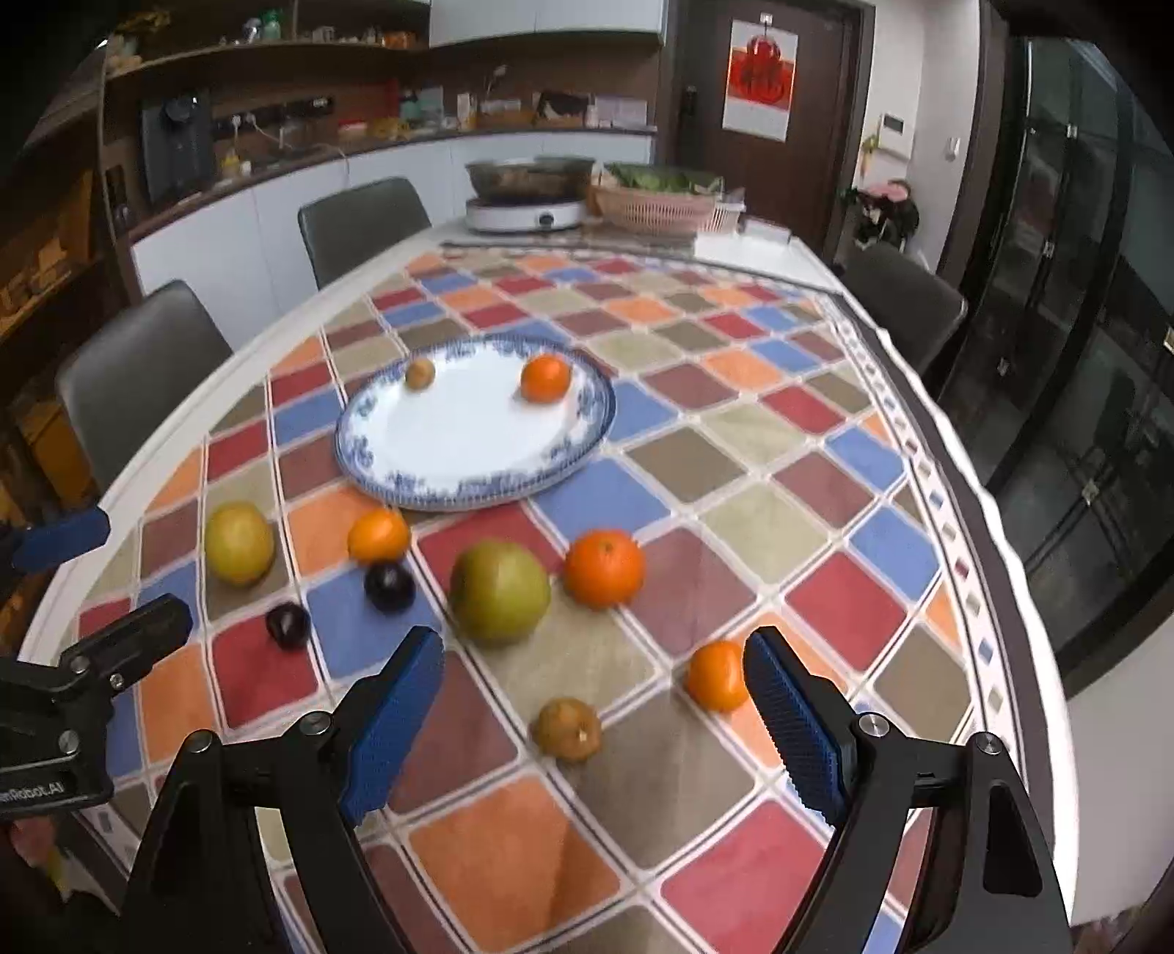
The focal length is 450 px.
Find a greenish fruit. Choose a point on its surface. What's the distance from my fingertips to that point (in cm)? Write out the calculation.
Where the fingertips would meet: pixel (597, 630), depth ~ 12.9 cm
Greenish fruit: pixel (499, 594), depth ~ 19.1 cm
Ahead = object depth - fingertip depth = 19.1 - 12.9 = 6.2 cm
Right of the fingertips ~ -4.2 cm
Down from the fingertips ~ 0.2 cm
Total distance = sqrt(ahead**2 + right**2 + down**2) = sqrt(6.2**2 + (-4.2)**2 + 0.2**2) = 7.5 cm
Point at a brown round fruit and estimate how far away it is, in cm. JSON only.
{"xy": [569, 730], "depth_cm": 16.9}
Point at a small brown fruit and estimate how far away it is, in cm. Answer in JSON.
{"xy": [422, 372], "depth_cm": 35.4}
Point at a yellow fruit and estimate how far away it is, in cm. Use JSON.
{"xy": [238, 538], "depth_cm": 20.4}
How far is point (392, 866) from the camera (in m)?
0.135
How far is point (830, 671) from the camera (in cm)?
21.1
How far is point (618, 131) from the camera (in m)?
1.420
